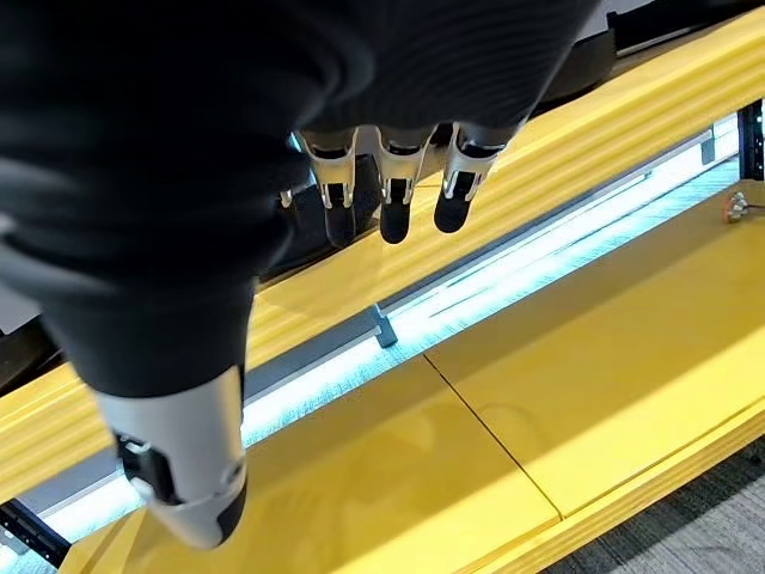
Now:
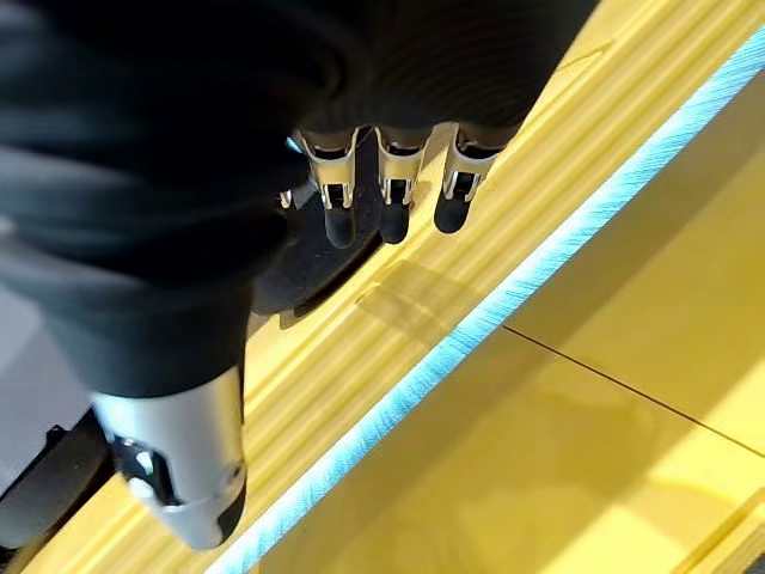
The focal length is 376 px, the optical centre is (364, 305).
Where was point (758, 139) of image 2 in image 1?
[639, 256]
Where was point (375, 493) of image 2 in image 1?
[259, 464]
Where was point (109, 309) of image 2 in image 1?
on the gripper
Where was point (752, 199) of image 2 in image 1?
[613, 301]
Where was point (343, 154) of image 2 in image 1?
on the gripper
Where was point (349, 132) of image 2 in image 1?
on the gripper
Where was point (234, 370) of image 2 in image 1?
on the gripper
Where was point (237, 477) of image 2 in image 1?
on the gripper
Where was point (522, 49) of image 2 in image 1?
on the gripper
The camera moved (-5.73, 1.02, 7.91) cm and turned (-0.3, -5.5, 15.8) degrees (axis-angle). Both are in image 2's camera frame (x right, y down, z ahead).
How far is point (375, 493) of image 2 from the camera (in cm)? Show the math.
Same point in image 1: (259, 464)
Lens distortion: small
Corrected for the turn = (259, 464) rotated by (0.3, 5.5, -15.8) degrees = (342, 476)
Disparity in x = 342 - 375 = -33 px
Pixels from centre = 342 - 364 = -22 px
Depth = (focal length × move right - pixels from centre × move ahead) / disparity = (376 × (-5.73) - (-22) × 7.91) / (-33) = (-2154.48 - (-174.02)) / (-33) = -1980.46 / (-33) = 60.0 cm
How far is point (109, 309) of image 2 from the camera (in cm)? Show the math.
Same point in image 1: it moves with the camera, so can't triangulate
Depth ≈ 5.1 cm
